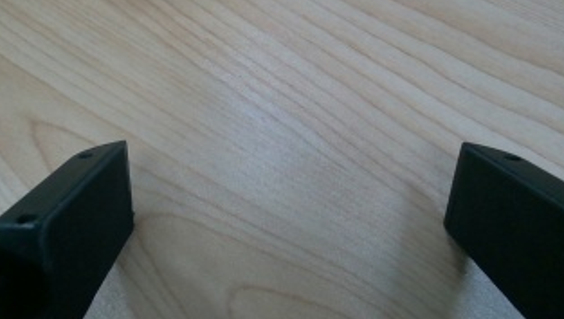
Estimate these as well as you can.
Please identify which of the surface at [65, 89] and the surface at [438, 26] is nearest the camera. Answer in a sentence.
The surface at [65, 89] is nearer.
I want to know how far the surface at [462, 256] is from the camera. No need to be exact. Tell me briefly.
Roughly 4 inches from the viewpoint.
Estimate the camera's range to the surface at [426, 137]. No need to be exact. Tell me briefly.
Around 5 inches.
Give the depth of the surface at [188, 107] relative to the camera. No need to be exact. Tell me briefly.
Approximately 5 inches.
